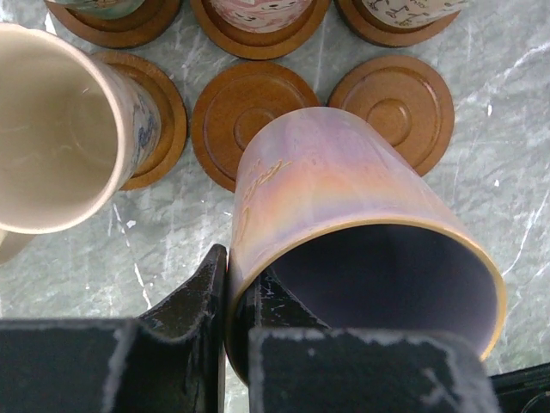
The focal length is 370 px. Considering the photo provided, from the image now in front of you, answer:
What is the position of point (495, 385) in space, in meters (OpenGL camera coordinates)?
(0.236, -0.191, -0.404)

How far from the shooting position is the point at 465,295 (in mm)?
129

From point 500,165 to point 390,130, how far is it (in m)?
0.112

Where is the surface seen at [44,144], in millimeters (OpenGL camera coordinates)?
(-148, 40, -229)

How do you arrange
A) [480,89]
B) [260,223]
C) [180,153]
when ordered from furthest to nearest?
[480,89] → [180,153] → [260,223]

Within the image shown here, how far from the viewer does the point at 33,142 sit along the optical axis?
21.4 centimetres

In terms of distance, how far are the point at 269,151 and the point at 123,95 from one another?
82 millimetres

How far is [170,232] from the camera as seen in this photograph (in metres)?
0.330

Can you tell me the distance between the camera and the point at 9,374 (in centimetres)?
3.0

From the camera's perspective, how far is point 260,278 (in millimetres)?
105

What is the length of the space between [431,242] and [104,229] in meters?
0.276

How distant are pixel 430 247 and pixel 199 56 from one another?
0.233 m

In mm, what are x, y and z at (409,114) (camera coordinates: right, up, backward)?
(112, 77, -315)

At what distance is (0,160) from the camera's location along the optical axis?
0.599 feet

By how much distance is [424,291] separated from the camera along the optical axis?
149mm

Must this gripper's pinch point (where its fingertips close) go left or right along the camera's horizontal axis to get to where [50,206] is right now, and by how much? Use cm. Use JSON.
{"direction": "left", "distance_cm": 10.3}

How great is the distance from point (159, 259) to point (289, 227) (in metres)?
0.262

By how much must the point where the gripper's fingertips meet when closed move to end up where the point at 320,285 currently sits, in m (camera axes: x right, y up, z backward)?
(0.034, -0.018, -0.024)

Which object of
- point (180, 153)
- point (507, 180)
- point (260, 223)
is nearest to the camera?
point (260, 223)

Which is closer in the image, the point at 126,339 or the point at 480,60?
the point at 126,339

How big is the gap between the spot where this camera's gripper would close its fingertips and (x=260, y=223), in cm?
3.9

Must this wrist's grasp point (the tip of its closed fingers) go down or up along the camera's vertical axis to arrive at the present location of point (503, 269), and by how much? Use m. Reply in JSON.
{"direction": "down", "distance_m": 0.044}

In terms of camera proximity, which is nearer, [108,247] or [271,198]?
[271,198]

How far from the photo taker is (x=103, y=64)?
0.177 m

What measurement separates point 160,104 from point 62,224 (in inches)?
5.93

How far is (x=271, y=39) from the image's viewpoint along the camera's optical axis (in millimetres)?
286

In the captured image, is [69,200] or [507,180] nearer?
[69,200]
